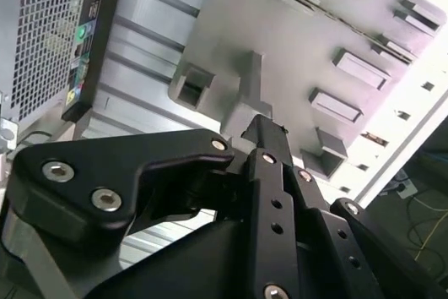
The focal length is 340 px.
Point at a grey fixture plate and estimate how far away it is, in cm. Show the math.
Pixel: (242, 19)
Edge pixels: (204, 2), (395, 84)
Apparent size = sqrt((395 - 204)^2 + (84 - 2)^2) = 208 px
True size: about 21.4 cm
Depth = focal length * true size / apparent size = 340 * 21.4 / 208 = 35.0 cm
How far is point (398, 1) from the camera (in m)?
0.311
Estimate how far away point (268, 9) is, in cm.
32.1
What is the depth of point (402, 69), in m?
0.345
